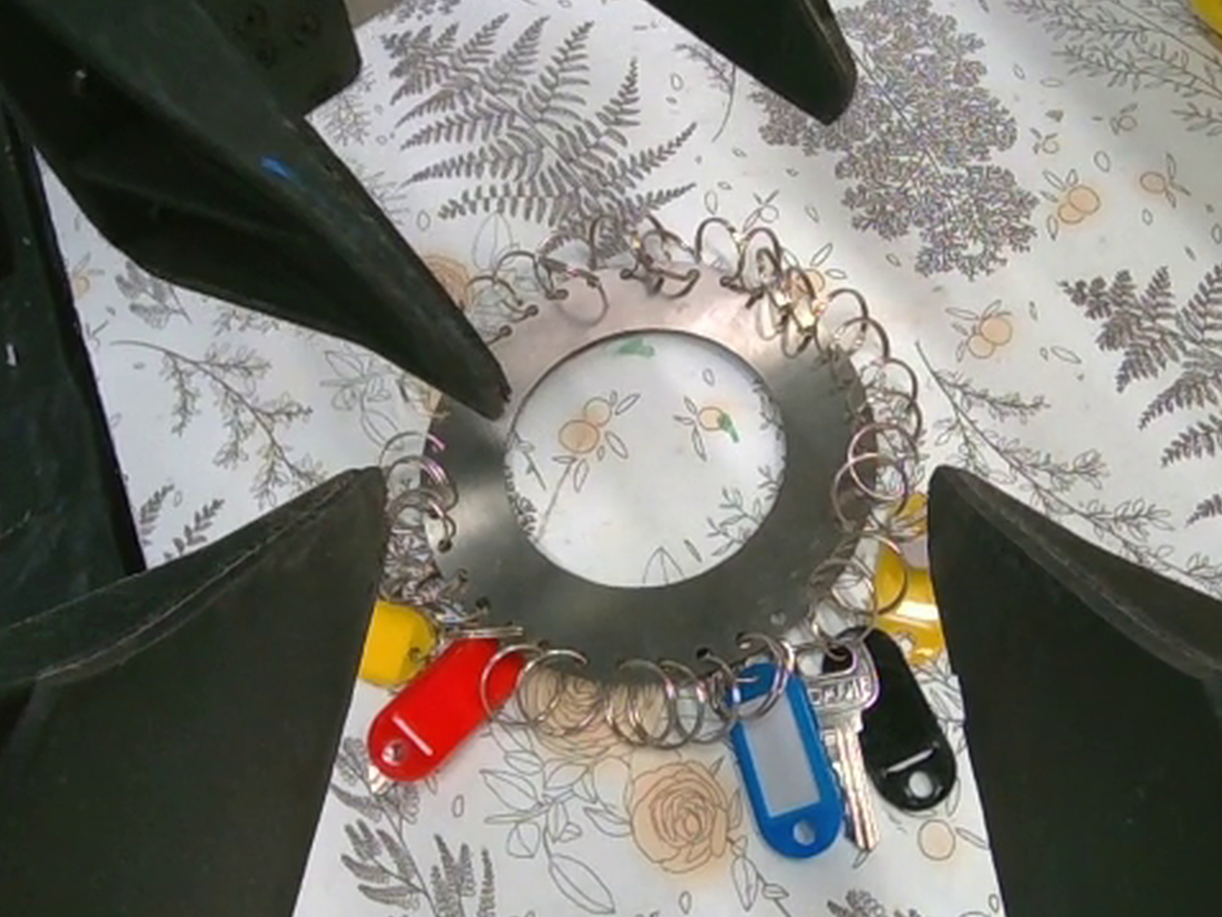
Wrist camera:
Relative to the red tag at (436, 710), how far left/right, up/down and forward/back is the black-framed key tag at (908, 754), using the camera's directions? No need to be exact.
right by 124 mm, down by 7 mm, back by 12 mm
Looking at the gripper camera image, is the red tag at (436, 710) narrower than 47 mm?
yes
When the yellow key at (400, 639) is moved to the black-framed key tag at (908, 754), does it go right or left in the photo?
right
